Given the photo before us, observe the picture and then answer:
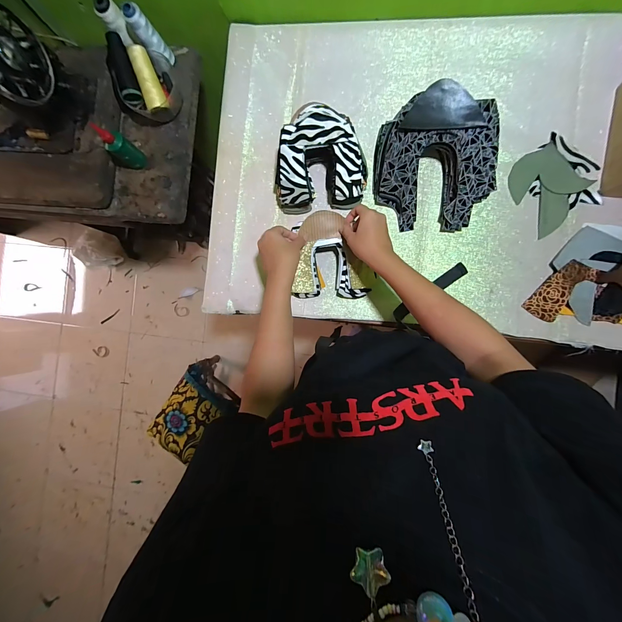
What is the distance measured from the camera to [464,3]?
508mm

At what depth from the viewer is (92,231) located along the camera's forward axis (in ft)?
4.437

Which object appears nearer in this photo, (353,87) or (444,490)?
(444,490)

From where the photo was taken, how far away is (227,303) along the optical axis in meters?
0.595

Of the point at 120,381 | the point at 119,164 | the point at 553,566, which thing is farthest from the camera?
the point at 120,381

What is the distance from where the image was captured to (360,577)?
0.454 ft

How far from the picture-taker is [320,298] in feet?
1.897

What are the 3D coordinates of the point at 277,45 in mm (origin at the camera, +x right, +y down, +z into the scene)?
(-69, -546, 577)

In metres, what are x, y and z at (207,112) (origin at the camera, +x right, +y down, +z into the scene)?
(-0.307, -0.590, 0.835)

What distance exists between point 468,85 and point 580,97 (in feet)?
0.631

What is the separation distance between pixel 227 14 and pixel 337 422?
0.827m

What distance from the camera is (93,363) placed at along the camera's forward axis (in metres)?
1.491

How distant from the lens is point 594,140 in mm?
502

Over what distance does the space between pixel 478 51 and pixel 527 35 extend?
8.2 centimetres

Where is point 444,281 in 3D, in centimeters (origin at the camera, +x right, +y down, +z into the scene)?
(25.7, -5.6, 54.1)

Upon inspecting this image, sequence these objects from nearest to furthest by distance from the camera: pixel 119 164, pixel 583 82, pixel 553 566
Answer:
pixel 553 566 → pixel 583 82 → pixel 119 164

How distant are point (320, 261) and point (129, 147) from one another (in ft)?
1.511

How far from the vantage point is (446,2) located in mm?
509

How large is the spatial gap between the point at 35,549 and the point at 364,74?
7.665 feet

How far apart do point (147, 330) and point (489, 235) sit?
1.504 meters

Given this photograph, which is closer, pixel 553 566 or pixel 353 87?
pixel 553 566

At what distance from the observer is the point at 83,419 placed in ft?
4.768
